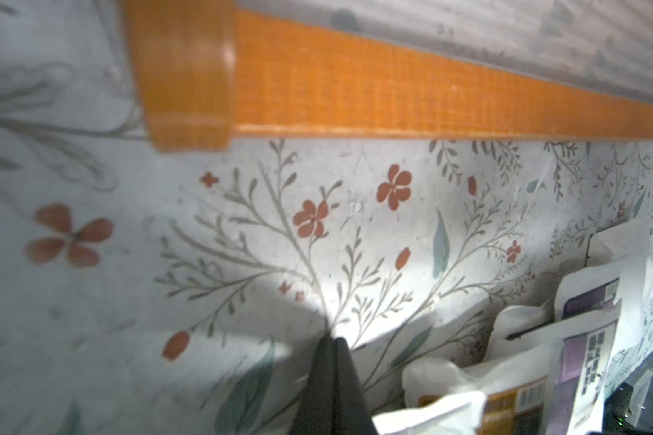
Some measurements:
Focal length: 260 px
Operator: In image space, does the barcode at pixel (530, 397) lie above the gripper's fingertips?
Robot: No.
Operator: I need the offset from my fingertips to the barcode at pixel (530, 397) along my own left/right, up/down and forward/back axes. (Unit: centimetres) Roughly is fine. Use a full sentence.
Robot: To touch the barcode at pixel (530, 397), the robot must shift its gripper 10 centimetres to the right, 5 centimetres down and 1 centimetre forward.
